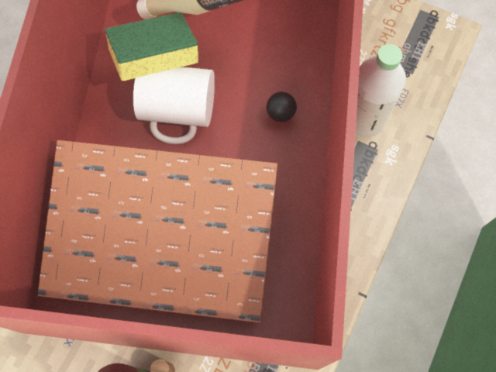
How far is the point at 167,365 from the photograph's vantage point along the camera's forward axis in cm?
70.3

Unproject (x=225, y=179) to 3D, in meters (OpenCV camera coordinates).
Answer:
(-0.028, -0.008, 0.733)

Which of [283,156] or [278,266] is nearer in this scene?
[278,266]

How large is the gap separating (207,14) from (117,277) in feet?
1.523

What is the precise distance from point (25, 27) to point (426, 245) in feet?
4.086

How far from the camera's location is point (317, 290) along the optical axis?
77.4cm

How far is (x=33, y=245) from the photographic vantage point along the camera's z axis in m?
0.760

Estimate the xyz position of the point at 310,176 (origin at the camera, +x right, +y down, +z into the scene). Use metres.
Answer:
(0.092, -0.014, 0.846)

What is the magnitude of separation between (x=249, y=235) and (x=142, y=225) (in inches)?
5.40

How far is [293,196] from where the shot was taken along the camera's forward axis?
2.742 ft

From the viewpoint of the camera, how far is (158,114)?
805 millimetres

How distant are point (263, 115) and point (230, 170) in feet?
0.587

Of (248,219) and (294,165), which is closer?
(248,219)

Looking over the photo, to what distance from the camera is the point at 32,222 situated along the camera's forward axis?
748 millimetres

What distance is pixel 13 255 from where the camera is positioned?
0.704 m

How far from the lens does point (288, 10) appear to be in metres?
0.949

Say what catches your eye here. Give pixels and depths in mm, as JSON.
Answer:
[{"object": "sponge", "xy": [152, 46], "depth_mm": 775}, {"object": "mug", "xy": [175, 100], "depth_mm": 790}]
